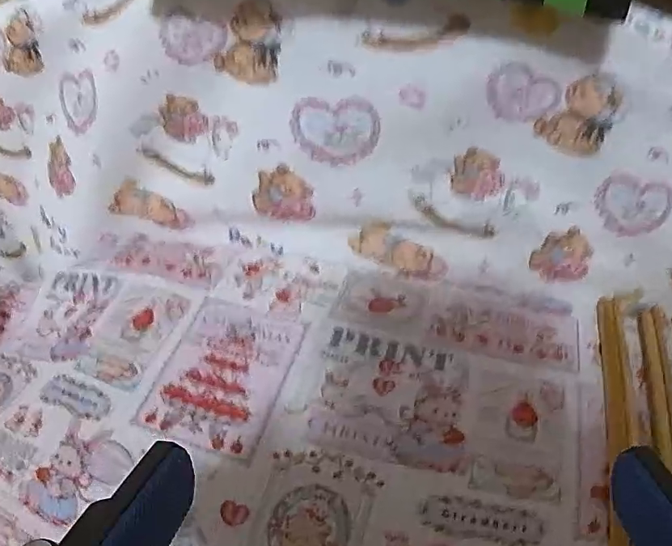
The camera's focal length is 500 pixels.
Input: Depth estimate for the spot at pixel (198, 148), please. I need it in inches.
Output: 8.5 inches.
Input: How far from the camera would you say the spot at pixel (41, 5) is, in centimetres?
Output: 18.1 centimetres.
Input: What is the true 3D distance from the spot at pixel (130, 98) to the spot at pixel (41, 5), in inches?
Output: 2.8 inches.
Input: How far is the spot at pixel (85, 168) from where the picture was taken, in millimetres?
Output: 230 millimetres.
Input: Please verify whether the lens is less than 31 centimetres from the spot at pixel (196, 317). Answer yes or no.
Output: Yes.
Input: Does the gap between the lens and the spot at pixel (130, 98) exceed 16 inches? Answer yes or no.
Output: No.
